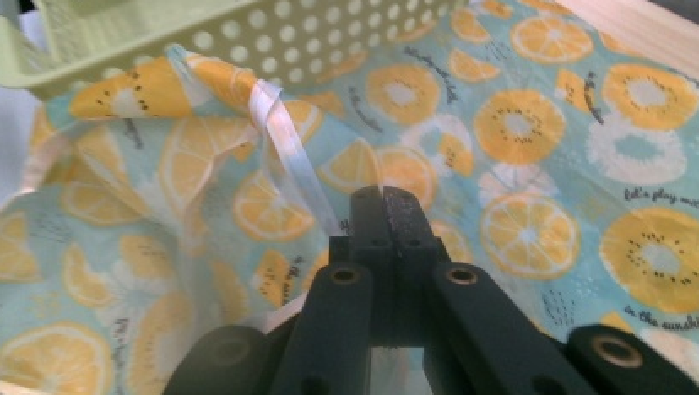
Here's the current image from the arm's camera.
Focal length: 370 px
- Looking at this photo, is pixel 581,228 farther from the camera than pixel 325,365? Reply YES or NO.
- YES.
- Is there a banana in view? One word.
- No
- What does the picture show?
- A black gripper is over a light blue fabric item printed with orange and yellow fruit slices, with a pale perforated basket behind it.
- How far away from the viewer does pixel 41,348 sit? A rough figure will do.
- 169 millimetres.
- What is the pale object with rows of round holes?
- It is a plastic basket.
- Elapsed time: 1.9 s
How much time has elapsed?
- 1.9 seconds
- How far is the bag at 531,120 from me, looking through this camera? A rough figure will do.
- 217 millimetres.
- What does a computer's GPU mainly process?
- Graphics and parallel computations
